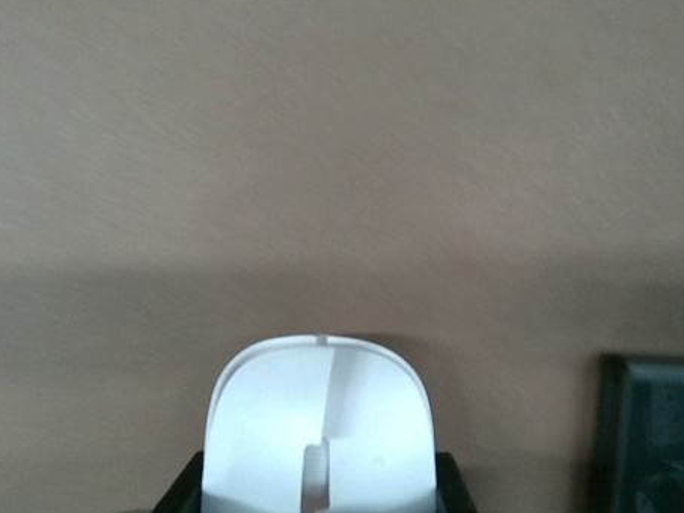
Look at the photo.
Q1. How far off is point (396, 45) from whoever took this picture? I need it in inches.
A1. 6.0 in

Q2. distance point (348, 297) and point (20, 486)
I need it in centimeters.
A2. 11.1 cm

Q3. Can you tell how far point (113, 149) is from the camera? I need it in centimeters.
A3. 16.0 cm

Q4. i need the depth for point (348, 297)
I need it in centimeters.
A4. 15.7 cm

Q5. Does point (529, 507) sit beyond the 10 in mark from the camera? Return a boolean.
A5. false

